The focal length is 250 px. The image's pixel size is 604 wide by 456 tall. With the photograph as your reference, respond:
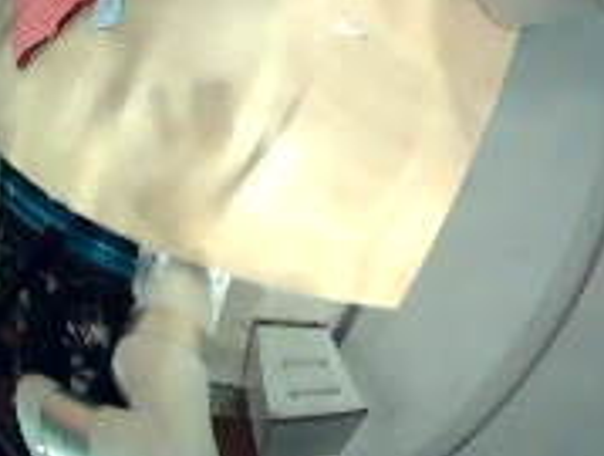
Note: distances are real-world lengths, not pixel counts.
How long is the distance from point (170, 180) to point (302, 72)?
198 mm

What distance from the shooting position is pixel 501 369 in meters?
0.566

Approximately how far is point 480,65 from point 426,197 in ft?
0.792

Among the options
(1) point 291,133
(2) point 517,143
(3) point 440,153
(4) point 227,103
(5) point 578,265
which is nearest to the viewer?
(4) point 227,103

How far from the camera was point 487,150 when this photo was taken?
716 millimetres

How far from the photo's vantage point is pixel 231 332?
50.67 inches

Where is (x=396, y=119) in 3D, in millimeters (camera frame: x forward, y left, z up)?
(298, -123, 142)

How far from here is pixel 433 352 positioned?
2.626 ft

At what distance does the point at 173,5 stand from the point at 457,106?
409 millimetres

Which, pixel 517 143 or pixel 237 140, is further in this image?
pixel 517 143

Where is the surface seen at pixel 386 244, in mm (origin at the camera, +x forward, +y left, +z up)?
(377, -127, -29)

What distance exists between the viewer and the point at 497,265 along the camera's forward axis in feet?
2.106

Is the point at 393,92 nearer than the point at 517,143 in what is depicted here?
Yes

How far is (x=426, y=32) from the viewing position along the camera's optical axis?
249mm

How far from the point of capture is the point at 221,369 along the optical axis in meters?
1.394

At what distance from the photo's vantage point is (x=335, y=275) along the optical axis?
1.250 ft

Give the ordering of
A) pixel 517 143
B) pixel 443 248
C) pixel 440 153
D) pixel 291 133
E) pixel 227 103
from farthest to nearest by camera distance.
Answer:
pixel 443 248, pixel 517 143, pixel 440 153, pixel 291 133, pixel 227 103

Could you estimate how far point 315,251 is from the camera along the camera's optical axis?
358 mm

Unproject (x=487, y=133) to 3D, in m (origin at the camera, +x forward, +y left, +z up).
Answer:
(0.719, -0.679, 0.326)

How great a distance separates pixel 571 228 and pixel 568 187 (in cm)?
12.0

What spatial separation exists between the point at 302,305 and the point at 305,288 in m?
0.935

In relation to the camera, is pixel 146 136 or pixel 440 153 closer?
pixel 146 136

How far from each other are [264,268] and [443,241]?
75.5 cm
